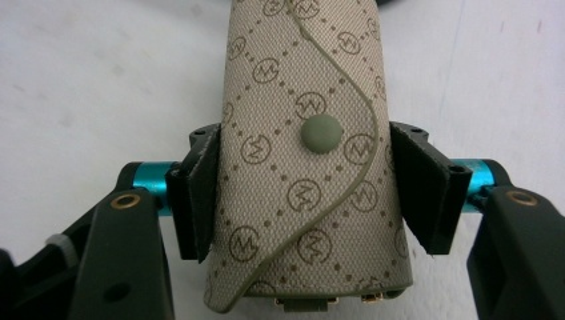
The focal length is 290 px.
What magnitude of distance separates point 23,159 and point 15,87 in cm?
3.9

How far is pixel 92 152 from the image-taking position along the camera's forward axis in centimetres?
12.2

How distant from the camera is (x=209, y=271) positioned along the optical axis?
0.08 meters

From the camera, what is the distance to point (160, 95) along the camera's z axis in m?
0.13

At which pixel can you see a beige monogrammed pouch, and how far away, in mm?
[307, 166], 78 mm

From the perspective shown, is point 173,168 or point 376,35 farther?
point 376,35

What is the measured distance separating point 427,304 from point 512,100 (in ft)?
0.34

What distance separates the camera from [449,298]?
0.10m

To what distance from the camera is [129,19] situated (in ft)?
0.49

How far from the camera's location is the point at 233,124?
0.09 m

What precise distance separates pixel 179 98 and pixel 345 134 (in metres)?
0.09

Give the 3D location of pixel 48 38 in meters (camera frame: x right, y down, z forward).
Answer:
(-0.117, -0.061, 0.144)

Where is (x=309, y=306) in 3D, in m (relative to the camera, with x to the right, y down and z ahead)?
(0.007, 0.038, 0.075)

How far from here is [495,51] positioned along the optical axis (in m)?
0.15

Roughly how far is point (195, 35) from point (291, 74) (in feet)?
0.28

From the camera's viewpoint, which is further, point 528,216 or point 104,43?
point 104,43

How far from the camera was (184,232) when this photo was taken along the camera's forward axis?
0.243ft

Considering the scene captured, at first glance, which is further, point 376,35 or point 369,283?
point 376,35
